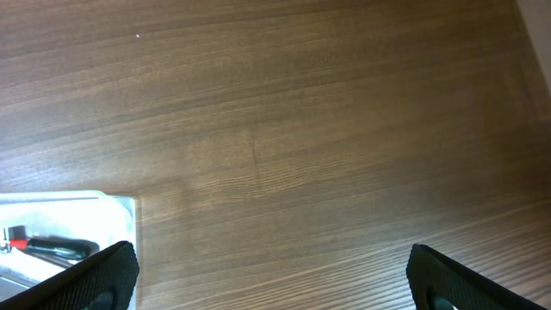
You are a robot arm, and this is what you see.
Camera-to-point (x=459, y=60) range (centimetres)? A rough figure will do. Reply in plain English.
The estimated depth of point (x=459, y=60) from the camera is 45 centimetres.
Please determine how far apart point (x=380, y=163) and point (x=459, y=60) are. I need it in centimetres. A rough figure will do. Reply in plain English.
Measured in 3D, the distance from point (x=380, y=163) to point (x=459, y=60) is 22 centimetres.
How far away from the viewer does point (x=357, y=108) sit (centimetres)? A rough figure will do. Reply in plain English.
The depth of point (x=357, y=108) is 43 centimetres.
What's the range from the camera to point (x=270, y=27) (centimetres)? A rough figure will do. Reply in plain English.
The camera is separated from point (x=270, y=27) by 44 centimetres.
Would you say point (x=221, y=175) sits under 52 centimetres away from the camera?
yes
